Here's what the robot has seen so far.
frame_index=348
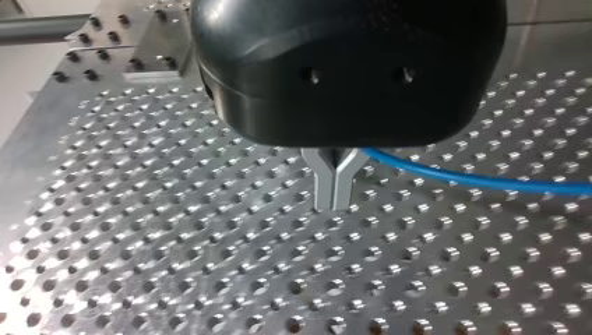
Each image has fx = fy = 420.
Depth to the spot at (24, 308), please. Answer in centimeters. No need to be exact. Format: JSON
{"result_cm": 23}
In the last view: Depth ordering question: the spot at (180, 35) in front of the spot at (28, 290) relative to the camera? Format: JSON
{"result": false}
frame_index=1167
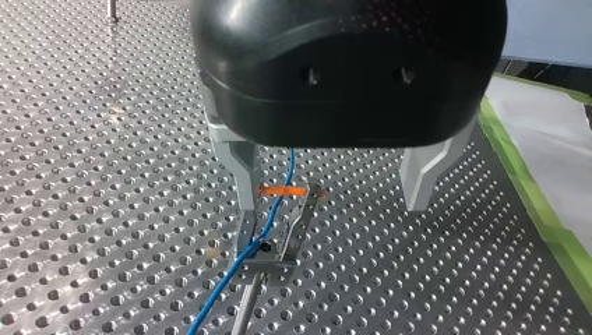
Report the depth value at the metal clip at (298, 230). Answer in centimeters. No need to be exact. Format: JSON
{"result_cm": 19}
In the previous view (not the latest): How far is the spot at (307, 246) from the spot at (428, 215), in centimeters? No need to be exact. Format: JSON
{"result_cm": 7}
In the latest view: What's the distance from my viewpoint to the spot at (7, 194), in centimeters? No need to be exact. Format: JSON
{"result_cm": 34}
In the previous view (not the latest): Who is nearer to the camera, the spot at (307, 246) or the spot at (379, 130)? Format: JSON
{"result": "spot at (379, 130)"}
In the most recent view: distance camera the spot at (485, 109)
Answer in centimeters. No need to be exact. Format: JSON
{"result_cm": 69}
